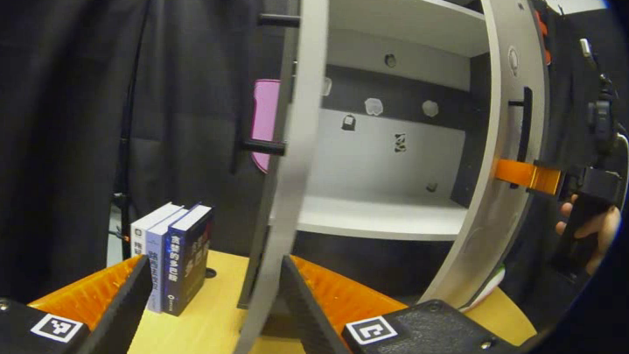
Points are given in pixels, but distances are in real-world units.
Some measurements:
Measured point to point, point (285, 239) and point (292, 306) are 5 centimeters apart.
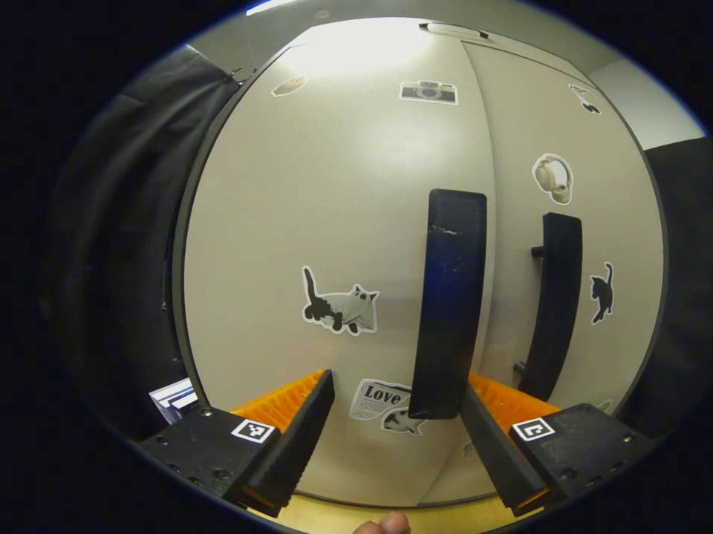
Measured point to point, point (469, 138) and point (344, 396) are 25 centimeters apart.
